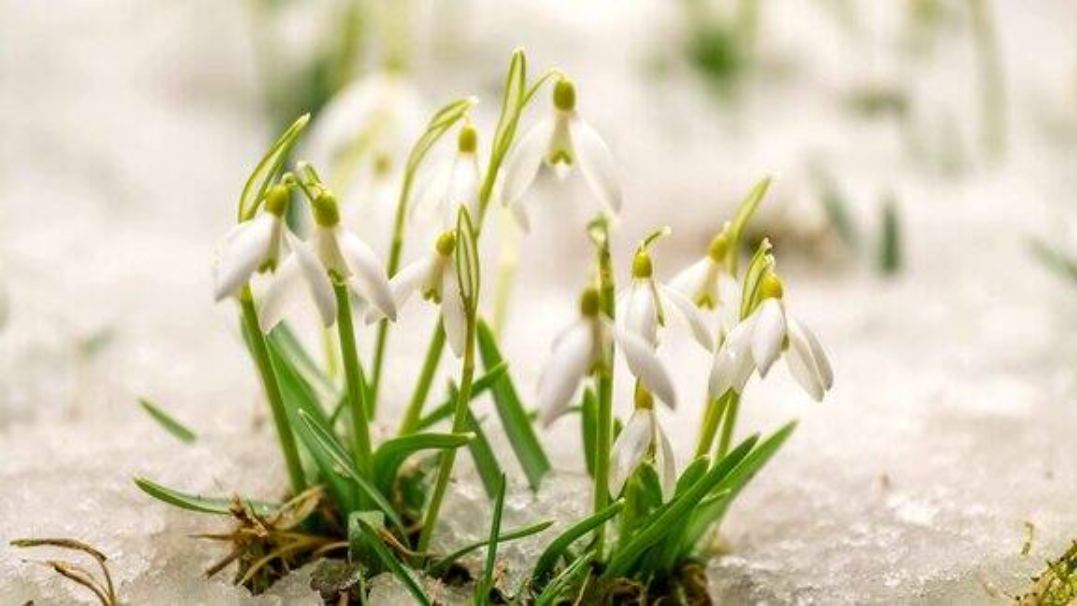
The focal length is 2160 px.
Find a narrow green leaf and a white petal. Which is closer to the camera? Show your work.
Narrow green leaf: pixel (315, 410), depth ≈ 43.0 cm
White petal: pixel (565, 369), depth ≈ 36.9 cm
Depths: 36.9 < 43.0
Closer: white petal
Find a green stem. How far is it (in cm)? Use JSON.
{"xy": [604, 395], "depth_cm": 39.4}
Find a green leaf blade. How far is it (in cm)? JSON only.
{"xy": [513, 414], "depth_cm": 44.4}
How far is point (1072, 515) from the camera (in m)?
0.45
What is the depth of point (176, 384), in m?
0.55
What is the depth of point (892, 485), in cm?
47.7
